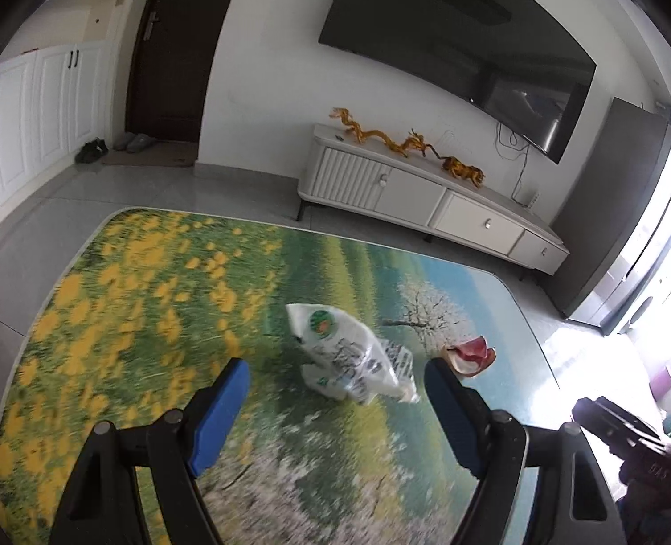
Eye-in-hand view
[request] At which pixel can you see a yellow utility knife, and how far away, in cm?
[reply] not visible
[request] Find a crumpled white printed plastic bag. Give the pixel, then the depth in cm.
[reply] (354,356), 16.3cm
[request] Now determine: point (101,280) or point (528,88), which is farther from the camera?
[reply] point (528,88)
